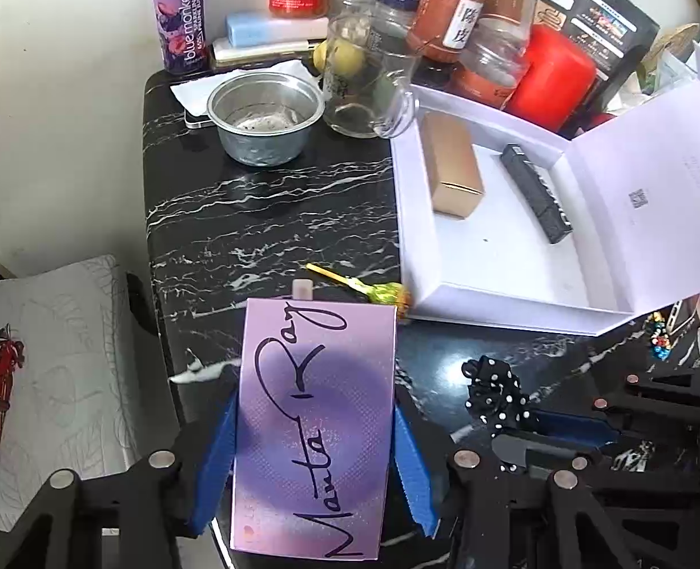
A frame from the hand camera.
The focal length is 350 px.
If I drew a straight line from the spot at pixel [533, 287] to the spot at pixel [300, 104], how long would it be, in millimetres? No need to be exact. Answer: 274 mm
From the viewpoint of this shot, is the spot at pixel [342, 406] under 60 mm away? Answer: Nope
farther from camera: the spot at pixel [470, 484] or the spot at pixel [169, 117]? Answer: The spot at pixel [169, 117]
If I'm looking through this camera, how far away is the spot at pixel [503, 154], in millimetres? No need to be exact. Answer: 354 mm
